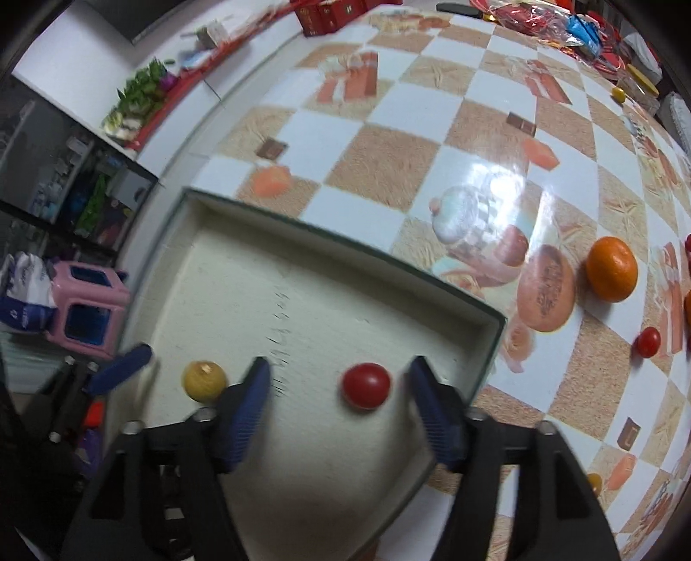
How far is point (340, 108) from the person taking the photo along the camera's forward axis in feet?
0.59

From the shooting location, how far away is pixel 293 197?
0.561 ft

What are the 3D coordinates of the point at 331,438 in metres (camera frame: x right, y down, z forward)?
(-0.004, 0.077, 0.128)

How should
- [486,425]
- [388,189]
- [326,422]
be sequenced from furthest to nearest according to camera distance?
[388,189], [326,422], [486,425]

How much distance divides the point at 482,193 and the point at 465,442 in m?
0.14

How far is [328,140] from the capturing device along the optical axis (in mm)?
175

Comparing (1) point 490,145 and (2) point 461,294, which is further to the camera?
(1) point 490,145

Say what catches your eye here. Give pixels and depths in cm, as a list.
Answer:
- red cherry tomato (366, 385): 11.2 cm
- yellow fruit (204, 381): 13.3 cm

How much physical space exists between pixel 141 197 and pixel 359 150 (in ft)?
4.58

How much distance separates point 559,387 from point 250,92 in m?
1.65

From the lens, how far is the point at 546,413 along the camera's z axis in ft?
0.34

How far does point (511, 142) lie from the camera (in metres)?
0.14

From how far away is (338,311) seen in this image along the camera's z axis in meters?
0.14

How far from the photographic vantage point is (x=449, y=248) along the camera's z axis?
0.452 feet

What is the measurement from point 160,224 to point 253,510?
1309mm

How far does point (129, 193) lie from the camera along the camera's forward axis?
3.104 ft

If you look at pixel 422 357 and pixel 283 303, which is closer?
pixel 422 357

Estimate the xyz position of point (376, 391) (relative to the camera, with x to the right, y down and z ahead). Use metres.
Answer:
(0.016, 0.043, 0.111)
